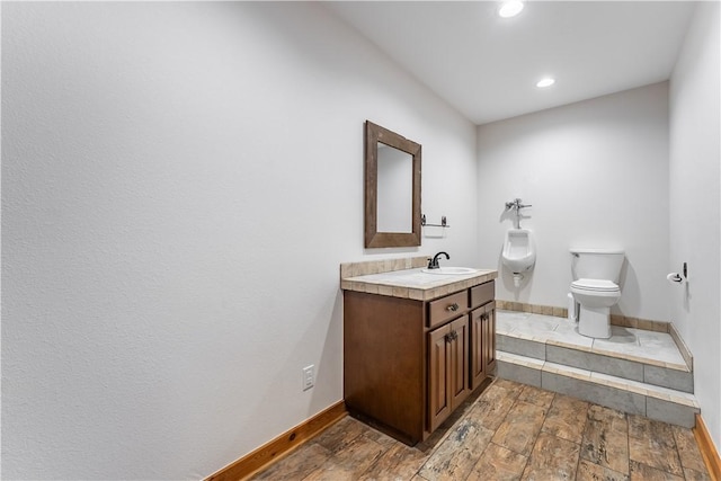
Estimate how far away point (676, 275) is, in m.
1.987
